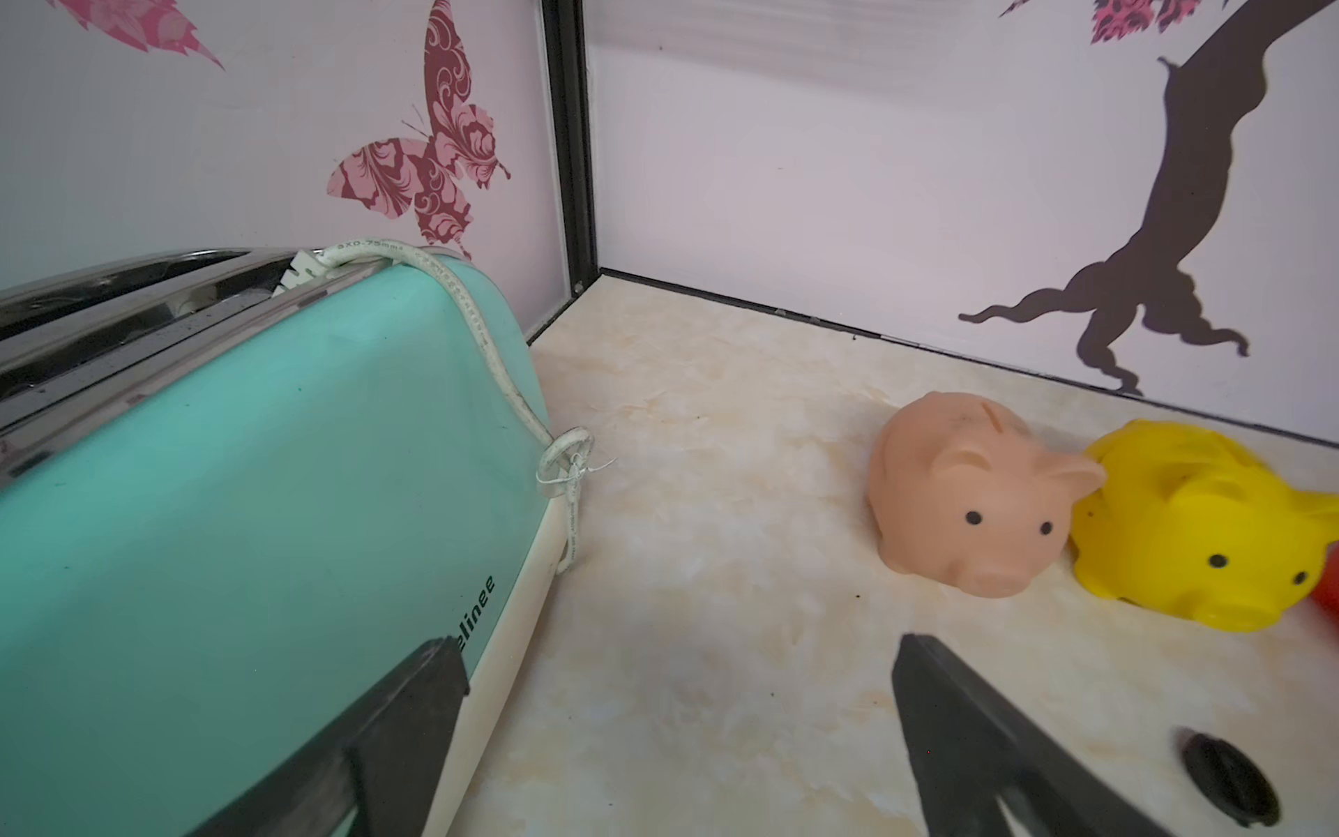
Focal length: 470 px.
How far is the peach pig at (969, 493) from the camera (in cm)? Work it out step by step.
Actual size ≈ 10.5 cm
Endpoints: (921, 576), (1016, 416)
Apparent size = √((1016 - 921)² + (576 - 416)²) = 186 px
Distance = focal length × actual size / apparent size = 470 × 10.5 / 186 = 26.5 cm
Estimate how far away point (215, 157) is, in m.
0.260
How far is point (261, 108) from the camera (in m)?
0.275
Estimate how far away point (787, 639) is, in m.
0.280
